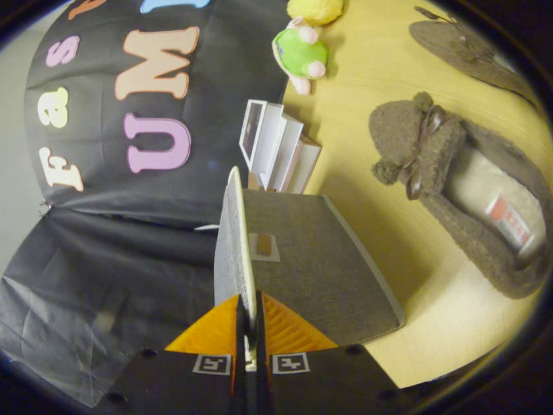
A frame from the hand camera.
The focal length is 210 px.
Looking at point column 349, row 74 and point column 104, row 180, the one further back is point column 104, row 180.
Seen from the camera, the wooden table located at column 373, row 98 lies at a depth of 26.1cm.
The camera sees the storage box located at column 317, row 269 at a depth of 21.9cm.
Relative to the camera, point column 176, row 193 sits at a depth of 101.8cm.
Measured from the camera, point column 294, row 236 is 25.9cm away.
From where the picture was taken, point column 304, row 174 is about 44.3cm away.
